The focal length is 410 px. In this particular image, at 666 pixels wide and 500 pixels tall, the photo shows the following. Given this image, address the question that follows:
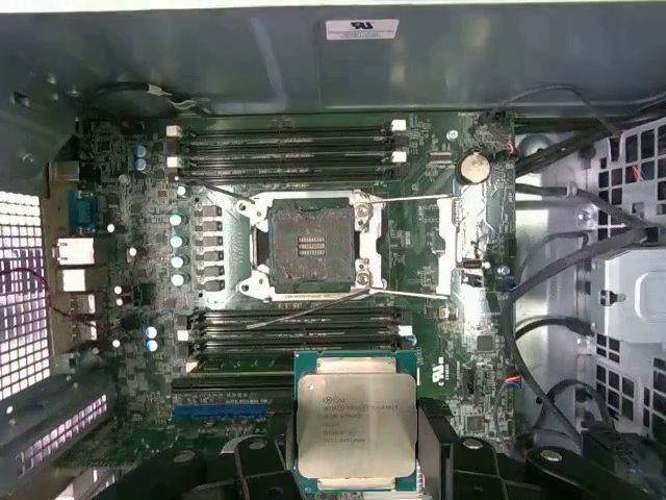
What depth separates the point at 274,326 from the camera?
291 mm

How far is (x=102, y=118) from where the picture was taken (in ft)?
0.938

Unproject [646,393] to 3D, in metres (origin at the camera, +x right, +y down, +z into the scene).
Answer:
(0.196, 0.086, 0.254)

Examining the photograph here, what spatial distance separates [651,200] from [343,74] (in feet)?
0.657

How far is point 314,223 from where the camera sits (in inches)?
11.31

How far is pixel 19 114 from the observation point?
0.657ft

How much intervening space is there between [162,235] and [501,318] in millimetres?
248

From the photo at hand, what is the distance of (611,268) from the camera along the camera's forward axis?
0.210m

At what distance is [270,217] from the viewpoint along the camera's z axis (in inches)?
11.28

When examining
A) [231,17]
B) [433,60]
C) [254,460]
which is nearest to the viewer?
[254,460]

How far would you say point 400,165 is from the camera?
27.3cm

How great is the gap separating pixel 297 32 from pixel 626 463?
0.270 metres

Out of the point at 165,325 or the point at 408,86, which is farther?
the point at 165,325

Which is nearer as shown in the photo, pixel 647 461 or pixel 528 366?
pixel 647 461

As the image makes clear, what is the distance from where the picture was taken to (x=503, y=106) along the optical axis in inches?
10.19

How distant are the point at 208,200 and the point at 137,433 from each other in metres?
0.160

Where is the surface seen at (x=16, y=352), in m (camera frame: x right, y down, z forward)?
(-0.178, 0.055, 0.228)

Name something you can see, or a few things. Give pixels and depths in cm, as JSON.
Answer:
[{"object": "cpu", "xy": [356, 422], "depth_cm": 14.5}, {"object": "green motherboard", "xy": [463, 355], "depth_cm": 29.6}, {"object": "socket", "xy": [313, 247], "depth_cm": 28.8}]
